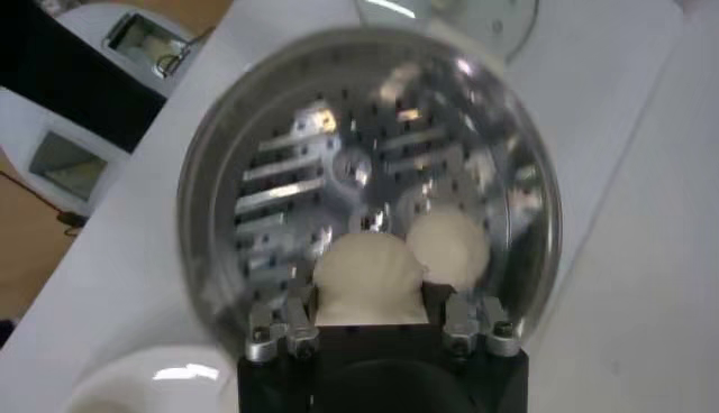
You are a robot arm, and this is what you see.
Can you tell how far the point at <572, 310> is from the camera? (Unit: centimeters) about 52.3 cm
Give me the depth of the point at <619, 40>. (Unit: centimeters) about 57.1 cm
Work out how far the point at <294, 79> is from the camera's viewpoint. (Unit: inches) about 12.5 in
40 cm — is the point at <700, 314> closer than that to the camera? nope
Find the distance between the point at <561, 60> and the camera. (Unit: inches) about 21.9 in
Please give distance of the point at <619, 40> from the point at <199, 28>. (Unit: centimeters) about 107.1 cm
